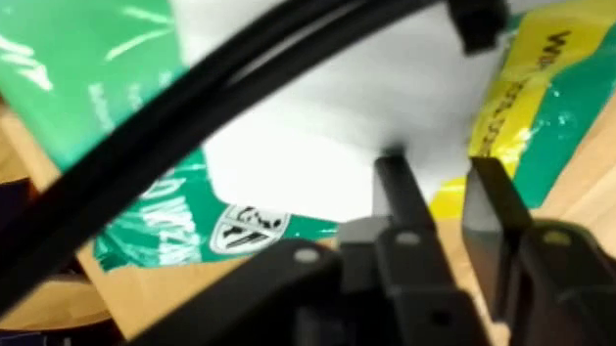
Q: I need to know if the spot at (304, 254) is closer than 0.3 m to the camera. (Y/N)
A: Y
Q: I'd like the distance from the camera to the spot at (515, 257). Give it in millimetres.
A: about 142 mm
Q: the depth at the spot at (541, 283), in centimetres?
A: about 13 cm
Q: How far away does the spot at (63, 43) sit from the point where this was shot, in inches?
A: about 6 in
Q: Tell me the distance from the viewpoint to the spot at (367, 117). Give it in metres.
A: about 0.18 m
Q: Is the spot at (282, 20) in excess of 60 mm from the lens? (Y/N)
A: Y
